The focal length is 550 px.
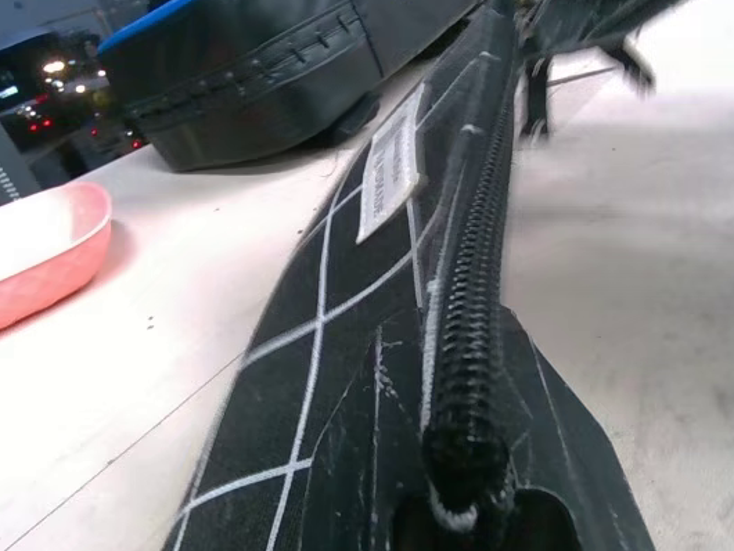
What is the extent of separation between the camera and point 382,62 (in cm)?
41.8

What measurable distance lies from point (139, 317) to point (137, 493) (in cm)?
11.6

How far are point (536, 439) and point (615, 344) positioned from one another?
105 millimetres

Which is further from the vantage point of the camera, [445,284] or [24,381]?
[24,381]

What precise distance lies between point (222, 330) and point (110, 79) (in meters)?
0.278

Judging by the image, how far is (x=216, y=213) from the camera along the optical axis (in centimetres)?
35.6

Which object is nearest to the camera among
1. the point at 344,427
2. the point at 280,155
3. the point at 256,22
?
the point at 344,427

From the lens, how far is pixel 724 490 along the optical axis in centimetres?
10.8

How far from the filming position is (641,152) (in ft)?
0.818

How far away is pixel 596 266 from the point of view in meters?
0.185

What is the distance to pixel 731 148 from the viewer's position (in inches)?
9.01

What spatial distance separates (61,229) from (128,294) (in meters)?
0.108

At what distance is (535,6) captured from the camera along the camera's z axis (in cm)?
16.0

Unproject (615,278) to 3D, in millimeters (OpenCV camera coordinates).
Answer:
(82, 1, 176)

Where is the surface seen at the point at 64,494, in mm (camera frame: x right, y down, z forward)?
(-94, 68, 170)

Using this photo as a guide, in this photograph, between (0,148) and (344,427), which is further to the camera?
(0,148)

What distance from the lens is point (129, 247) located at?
34.9cm
